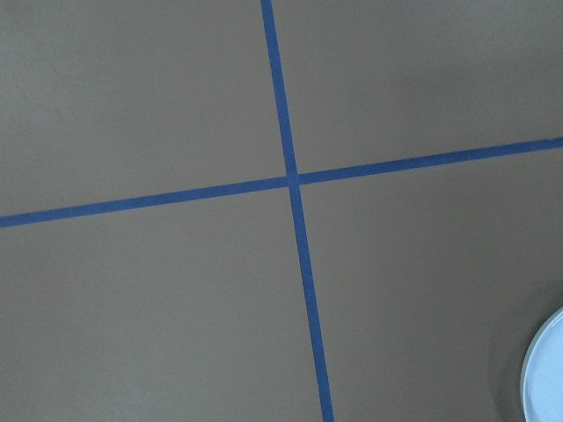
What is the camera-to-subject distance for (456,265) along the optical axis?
35.2cm

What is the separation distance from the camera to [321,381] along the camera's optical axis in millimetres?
356

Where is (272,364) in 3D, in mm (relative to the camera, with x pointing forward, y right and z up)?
(354, -8, -131)

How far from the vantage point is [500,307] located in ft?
1.156

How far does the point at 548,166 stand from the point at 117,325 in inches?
15.62

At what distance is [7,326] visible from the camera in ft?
1.171

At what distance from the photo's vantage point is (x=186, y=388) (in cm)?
35.6

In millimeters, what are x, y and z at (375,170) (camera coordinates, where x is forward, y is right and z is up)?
(356, 81, 37)

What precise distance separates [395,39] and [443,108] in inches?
2.86

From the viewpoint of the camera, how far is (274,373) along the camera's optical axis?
1.162 feet

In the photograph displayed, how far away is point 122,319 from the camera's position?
35.5 cm

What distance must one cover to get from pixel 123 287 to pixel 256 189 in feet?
0.469

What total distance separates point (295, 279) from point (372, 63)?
0.197 m

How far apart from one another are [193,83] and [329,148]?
0.130m

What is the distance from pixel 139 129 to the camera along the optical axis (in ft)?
1.160

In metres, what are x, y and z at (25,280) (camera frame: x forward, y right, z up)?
(0.356, -0.223, -0.058)

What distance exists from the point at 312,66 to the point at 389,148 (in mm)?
96

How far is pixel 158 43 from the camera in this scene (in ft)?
1.157
